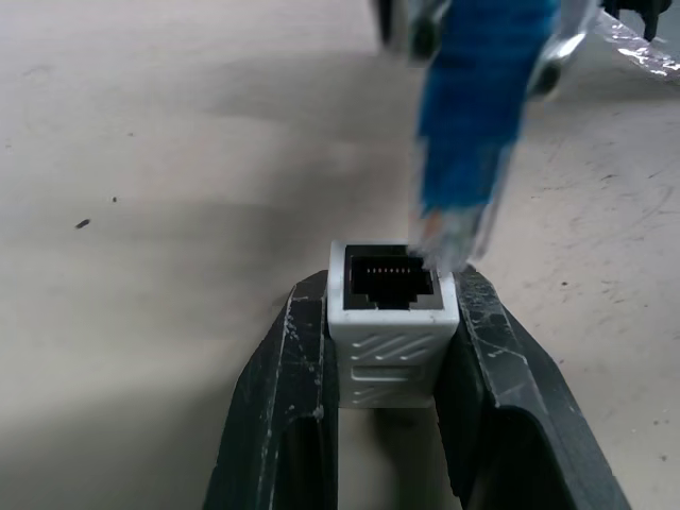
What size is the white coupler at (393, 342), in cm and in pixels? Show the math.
Actual size ≈ 3.1 cm
Edge pixels: (393, 242), (393, 407)
Size in pixels = 407 - 242 = 165 px
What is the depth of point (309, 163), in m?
0.13
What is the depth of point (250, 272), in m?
0.10
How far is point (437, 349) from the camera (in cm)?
7.2
